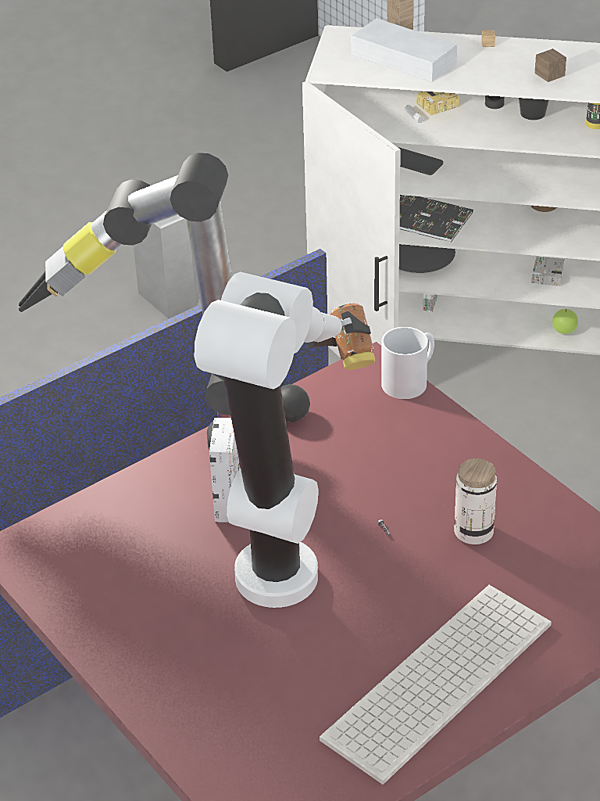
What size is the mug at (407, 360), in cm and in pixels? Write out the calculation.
Real size ≈ 13.7 cm
Endpoints: (407, 398), (408, 327)
Apparent size = √((408 - 407)² + (398 - 327)²) = 71 px
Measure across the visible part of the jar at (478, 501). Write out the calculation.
Real size ≈ 6.7 cm
Endpoints: (456, 500), (495, 502)
Apparent size = √((495 - 456)² + (502 - 500)²) = 39 px
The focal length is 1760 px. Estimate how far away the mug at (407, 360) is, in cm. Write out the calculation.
Distance = focal length × real size / apparent size = 1760 × 13.7 / 71 = 339.6 cm
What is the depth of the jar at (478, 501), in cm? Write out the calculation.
Distance = focal length × real size / apparent size = 1760 × 6.7 / 39 = 302.4 cm
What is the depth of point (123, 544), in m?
3.12
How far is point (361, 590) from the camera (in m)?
3.02
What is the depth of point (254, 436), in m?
2.73
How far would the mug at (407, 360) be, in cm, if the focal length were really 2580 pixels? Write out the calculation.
Distance = focal length × real size / apparent size = 2580 × 13.7 / 71 = 497.8 cm
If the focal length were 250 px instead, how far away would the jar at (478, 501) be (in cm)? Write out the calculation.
Distance = focal length × real size / apparent size = 250 × 6.7 / 39 = 42.9 cm
